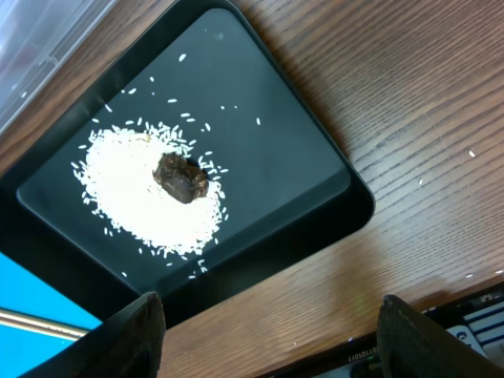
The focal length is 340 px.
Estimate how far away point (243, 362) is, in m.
0.41
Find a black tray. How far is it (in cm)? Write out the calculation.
Pixel: (298, 203)
Opposite edges: (82, 96), (262, 278)
Apparent size = √((262 − 82)² + (278 − 96)²) = 256 px
Real size ≈ 20.0 cm
Depth = focal length × real size / apparent size = 340 × 20.0 / 256 = 26.6 cm
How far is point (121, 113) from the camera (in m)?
0.25
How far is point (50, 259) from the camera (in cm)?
30.3
